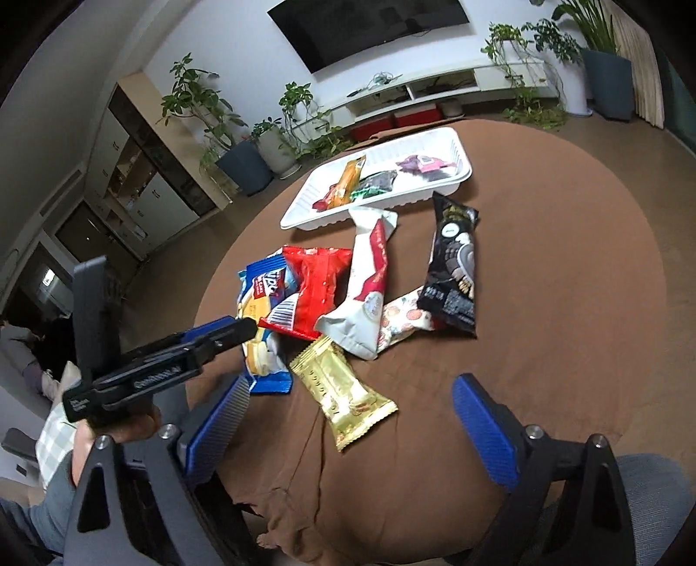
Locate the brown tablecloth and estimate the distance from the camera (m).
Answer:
(305, 501), 0.146 m

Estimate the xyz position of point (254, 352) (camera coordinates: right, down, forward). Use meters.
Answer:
(-0.082, 0.045, 0.219)

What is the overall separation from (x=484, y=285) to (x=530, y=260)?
0.050m

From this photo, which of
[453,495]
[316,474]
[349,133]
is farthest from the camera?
[349,133]

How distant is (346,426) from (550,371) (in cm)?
14.3

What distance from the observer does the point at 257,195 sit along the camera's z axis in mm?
2250

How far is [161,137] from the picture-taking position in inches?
73.41

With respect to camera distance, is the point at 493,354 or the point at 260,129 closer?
the point at 493,354

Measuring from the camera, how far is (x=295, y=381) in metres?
0.221

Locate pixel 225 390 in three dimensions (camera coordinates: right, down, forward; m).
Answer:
(-0.047, 0.034, 0.090)

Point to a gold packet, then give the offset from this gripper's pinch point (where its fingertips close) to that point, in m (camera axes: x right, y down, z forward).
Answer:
(344, 392), offset (-0.004, 0.030, 0.056)

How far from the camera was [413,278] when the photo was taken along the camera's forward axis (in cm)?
23.5

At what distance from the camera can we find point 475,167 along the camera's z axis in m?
0.290

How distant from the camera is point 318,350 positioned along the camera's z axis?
210 millimetres

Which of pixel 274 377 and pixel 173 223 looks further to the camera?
pixel 173 223

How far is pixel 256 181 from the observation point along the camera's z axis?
7.126ft

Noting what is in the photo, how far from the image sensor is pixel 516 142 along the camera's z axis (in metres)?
0.289

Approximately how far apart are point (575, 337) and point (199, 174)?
314.6 centimetres

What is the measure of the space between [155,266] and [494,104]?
422.1cm
